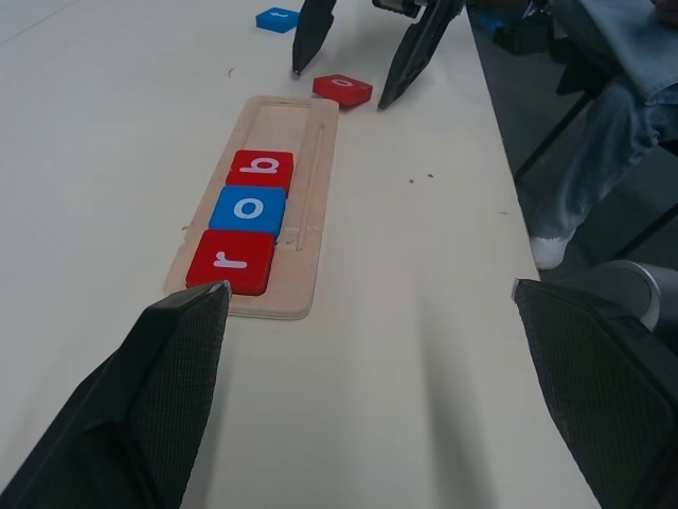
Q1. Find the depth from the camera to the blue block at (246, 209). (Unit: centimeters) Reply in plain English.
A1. The camera is 22.2 cm from the blue block at (246, 209).

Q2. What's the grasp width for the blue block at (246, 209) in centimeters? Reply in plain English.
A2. My estimate is 3.5 cm.

